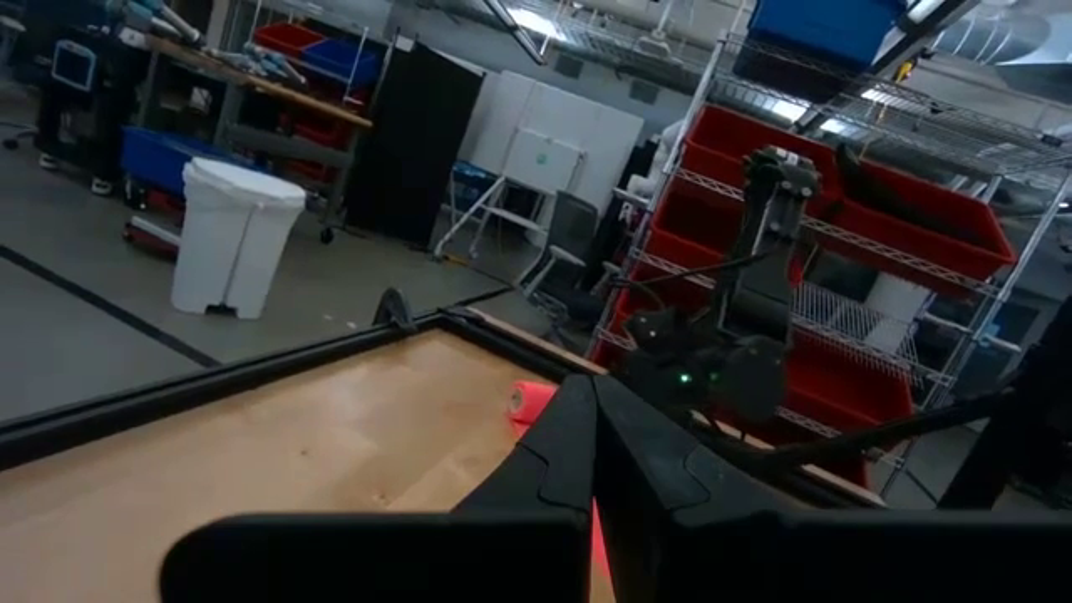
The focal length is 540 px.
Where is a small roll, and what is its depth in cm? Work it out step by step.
Pixel: (533, 394)
Opposite edges: (525, 422), (536, 382)
Size in pixels = sqrt((536 - 525)^2 + (422 - 382)^2) = 41 px
Actual size: about 4.6 cm
Distance = focal length * actual size / size in pixels = 540 * 4.6 / 41 = 60.6 cm
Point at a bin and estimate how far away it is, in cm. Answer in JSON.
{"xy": [243, 203], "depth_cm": 215.4}
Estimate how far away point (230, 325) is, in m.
2.301
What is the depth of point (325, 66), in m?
4.666
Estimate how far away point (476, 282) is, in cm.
469.1
